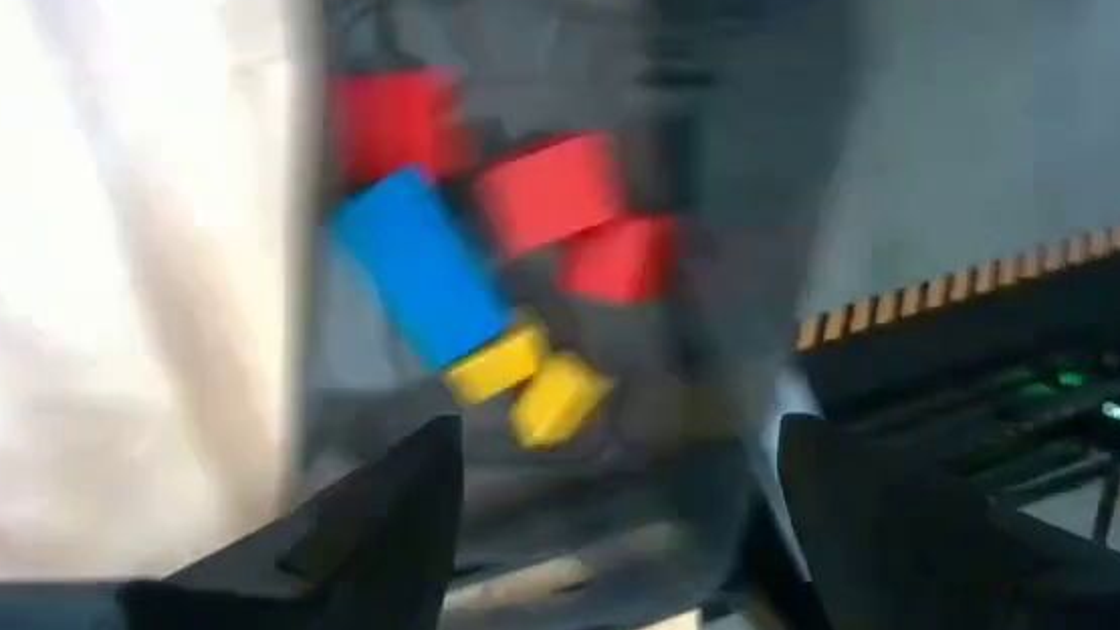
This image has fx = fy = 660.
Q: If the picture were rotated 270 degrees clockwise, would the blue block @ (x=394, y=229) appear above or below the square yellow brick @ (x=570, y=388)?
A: Below
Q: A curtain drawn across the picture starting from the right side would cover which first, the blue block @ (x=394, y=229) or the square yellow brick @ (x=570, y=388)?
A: The square yellow brick
